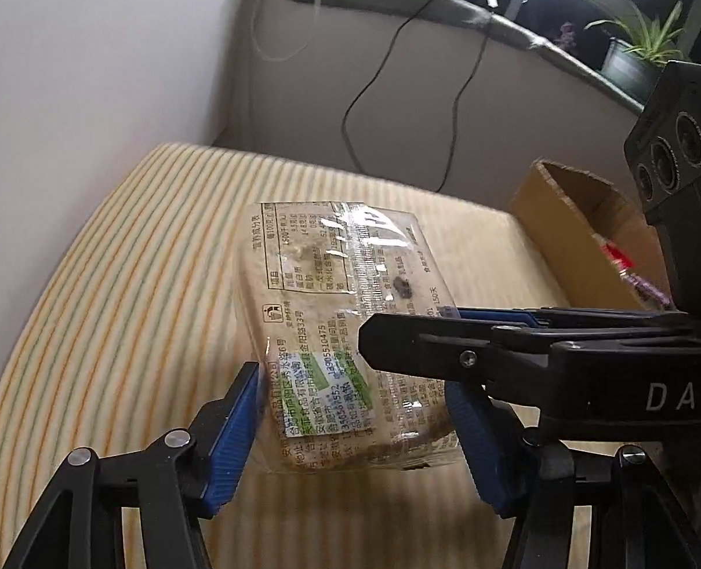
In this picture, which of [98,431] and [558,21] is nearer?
[98,431]

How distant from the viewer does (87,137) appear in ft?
0.599

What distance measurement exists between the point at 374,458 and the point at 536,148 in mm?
683

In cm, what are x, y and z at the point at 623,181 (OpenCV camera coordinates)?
(63.4, -23.7, 62.2)

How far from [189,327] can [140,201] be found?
0.114 meters

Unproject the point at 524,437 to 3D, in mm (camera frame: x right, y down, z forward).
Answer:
(42, 37, 73)

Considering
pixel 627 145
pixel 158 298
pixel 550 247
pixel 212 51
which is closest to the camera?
pixel 627 145

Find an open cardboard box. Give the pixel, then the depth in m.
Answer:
[589,233], 0.249 m

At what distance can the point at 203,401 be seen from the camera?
0.151 m

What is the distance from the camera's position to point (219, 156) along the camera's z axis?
0.891 feet

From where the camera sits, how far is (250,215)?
134 millimetres

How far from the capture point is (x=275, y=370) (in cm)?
10.6

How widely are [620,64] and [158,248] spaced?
88.1 centimetres

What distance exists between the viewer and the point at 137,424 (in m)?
0.132

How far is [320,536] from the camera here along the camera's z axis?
0.124 m

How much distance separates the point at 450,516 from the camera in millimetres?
141

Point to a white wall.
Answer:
(73, 64)

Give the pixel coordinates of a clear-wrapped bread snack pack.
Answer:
(346, 330)

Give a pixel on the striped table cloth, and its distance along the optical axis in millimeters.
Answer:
[131,267], 184 millimeters

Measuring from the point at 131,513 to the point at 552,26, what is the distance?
1.559 meters

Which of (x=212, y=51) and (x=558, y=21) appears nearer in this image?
(x=212, y=51)

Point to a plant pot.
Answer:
[630, 59]
